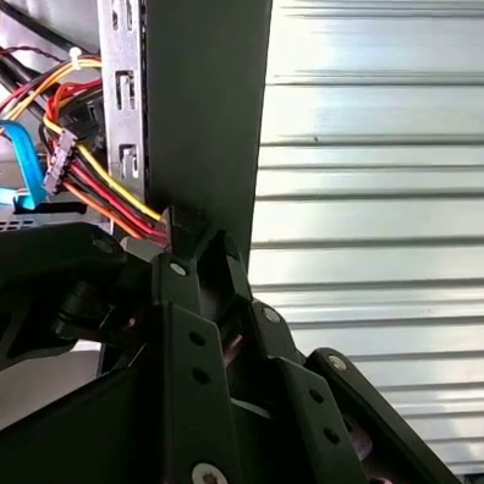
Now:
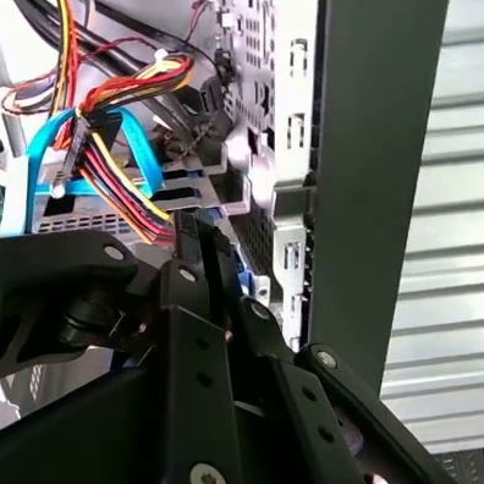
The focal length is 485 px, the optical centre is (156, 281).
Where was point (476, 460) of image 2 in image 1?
out of view
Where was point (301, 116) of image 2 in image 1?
[133, 144]
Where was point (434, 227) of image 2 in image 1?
[344, 261]
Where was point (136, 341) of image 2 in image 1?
on the gripper
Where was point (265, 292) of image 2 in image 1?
hidden
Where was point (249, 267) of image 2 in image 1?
hidden
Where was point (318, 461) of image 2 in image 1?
on the gripper
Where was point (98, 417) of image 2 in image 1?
on the gripper
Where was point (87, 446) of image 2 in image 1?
on the gripper
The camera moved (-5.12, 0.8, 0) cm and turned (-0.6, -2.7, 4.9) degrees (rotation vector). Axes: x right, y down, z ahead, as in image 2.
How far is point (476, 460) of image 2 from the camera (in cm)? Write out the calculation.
Match in image 1: out of view, so can't triangulate
Depth: about 62.7 cm
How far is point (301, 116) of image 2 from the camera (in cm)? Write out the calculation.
Match in image 1: (133, 144)
Lens distortion: small
With the camera's turn undone = (133, 144) rotated by (0.6, 2.7, -4.9) degrees = (144, 140)
Parallax in x = 144 - 301 = -157 px
Pixels from centre = 144 - 156 = -12 px
Depth = (focal length * move right - pixels from centre * move ahead) / parallax = (485 * (-5.12) - (-12) * 0) / (-157) = (-2483.2 - 0) / (-157) = -2483.2 / (-157) = 15.8 cm
